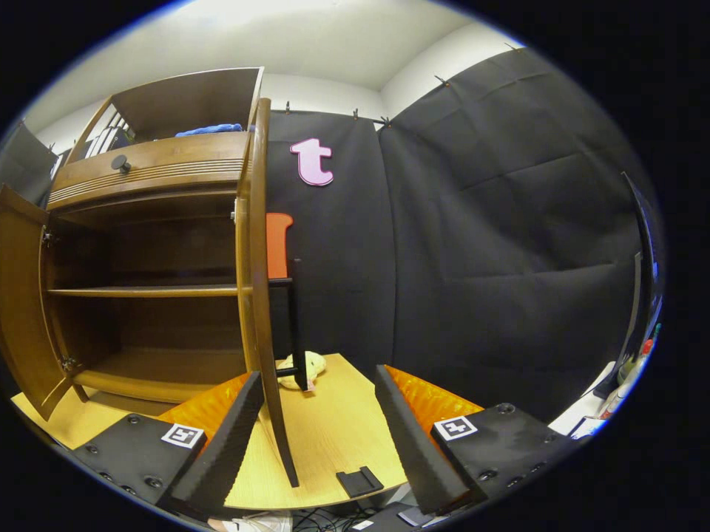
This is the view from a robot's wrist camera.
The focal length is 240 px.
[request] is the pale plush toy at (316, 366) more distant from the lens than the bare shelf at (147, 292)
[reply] yes
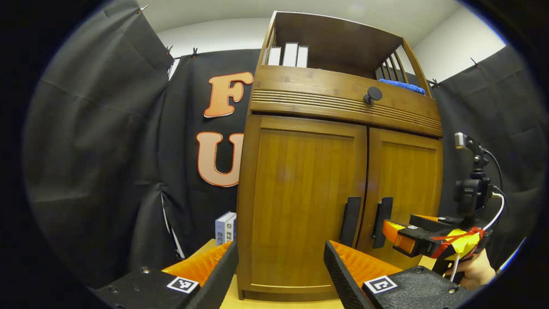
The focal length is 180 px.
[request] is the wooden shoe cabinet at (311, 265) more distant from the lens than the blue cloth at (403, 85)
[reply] no
